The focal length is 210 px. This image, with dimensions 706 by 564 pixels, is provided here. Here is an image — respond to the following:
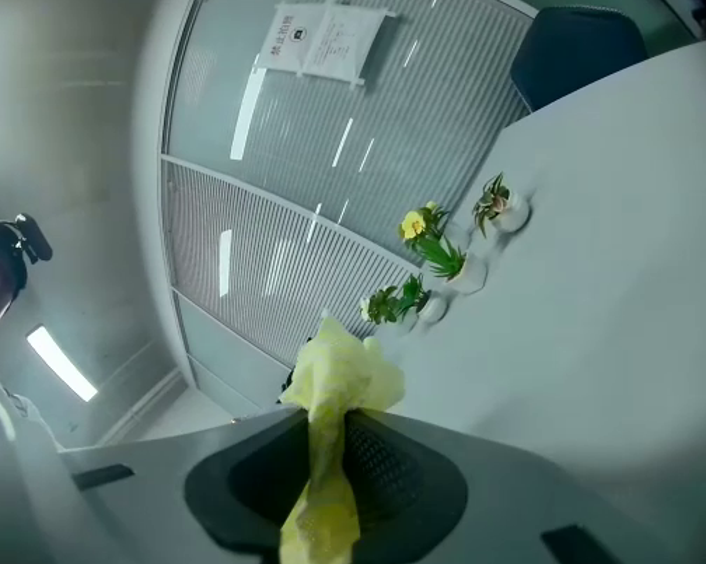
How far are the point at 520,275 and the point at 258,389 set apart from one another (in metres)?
2.218

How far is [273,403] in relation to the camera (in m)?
1.828

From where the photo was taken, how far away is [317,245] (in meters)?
0.962

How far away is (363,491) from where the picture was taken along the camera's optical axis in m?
0.074

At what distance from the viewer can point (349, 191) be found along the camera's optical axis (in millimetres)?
828

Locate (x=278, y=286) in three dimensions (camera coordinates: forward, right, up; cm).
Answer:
(113.6, -41.9, -2.0)

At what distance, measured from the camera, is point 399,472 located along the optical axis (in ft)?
0.189

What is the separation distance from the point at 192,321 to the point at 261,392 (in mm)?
995

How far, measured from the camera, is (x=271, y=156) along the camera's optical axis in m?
0.841

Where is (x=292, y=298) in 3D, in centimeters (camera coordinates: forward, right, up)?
(114.6, -34.1, -9.2)

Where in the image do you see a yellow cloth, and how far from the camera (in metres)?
[334,396], 0.094 metres

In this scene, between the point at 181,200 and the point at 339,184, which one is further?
the point at 181,200

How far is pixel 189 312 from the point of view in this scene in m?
1.629

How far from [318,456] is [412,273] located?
846mm

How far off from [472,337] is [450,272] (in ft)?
0.359

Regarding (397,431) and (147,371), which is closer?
(397,431)

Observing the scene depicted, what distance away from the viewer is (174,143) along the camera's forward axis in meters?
0.924

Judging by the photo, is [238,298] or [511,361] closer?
[511,361]
